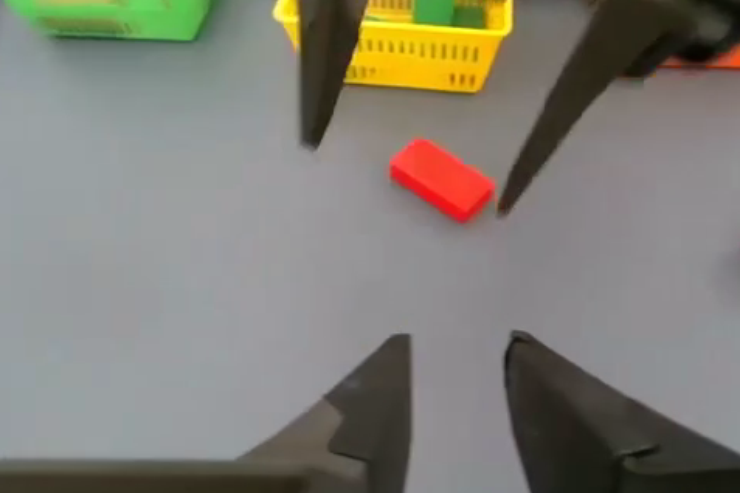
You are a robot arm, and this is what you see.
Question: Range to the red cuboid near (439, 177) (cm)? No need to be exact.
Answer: 31 cm

